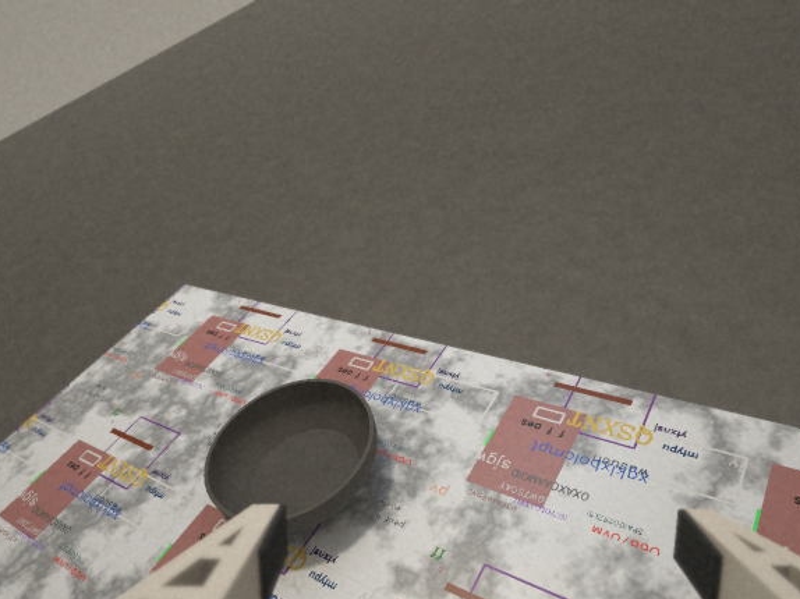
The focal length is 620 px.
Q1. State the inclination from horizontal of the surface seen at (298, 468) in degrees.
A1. Approximately 0°.

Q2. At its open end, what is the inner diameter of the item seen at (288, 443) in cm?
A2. Approximately 12.4 centimeters.

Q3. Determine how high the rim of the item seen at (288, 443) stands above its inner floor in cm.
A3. Approximately 3.7 centimeters.

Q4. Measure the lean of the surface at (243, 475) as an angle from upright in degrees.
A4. Approximately 48°.

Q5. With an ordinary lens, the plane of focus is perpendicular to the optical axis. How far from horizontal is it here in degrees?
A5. Approximately 53°.

